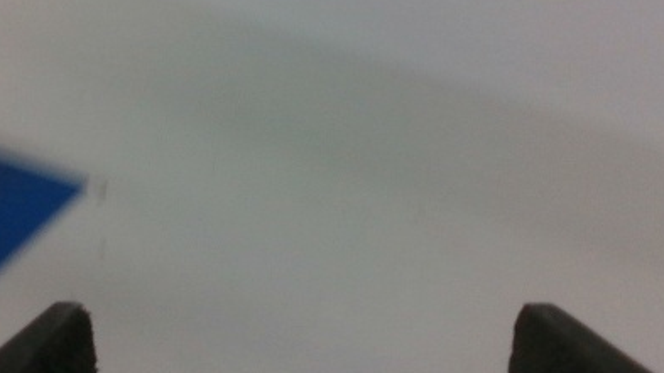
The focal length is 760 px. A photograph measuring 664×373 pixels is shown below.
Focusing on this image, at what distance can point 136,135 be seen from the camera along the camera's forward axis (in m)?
0.444

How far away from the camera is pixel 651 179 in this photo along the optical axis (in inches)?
21.77

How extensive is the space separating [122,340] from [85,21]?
0.305 metres

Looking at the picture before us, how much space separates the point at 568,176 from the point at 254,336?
0.279 meters

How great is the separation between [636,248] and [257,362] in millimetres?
261

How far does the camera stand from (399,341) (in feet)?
1.190

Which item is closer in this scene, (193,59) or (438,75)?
(193,59)

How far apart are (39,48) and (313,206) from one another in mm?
224

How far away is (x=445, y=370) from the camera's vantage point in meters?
0.355

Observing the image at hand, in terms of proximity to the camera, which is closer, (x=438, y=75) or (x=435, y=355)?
(x=435, y=355)

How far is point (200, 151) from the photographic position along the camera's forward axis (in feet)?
1.467

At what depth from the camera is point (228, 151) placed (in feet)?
1.492

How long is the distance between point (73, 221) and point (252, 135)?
0.458 feet

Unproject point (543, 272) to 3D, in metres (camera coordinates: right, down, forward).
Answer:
(0.115, 0.047, 0.434)

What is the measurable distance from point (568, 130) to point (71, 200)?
0.370 m

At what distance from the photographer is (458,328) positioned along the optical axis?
380 mm

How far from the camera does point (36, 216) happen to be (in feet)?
1.207

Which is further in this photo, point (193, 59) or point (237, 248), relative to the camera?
point (193, 59)

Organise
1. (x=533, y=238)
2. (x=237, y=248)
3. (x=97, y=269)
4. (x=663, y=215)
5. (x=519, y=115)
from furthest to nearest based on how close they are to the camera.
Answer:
(x=519, y=115), (x=663, y=215), (x=533, y=238), (x=237, y=248), (x=97, y=269)

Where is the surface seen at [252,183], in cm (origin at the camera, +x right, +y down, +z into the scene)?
(-4.5, -0.2, 43.4)

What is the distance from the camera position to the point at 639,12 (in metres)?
0.593

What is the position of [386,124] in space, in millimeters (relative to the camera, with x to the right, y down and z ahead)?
(37, -43, 528)

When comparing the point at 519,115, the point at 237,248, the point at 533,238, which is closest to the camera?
the point at 237,248
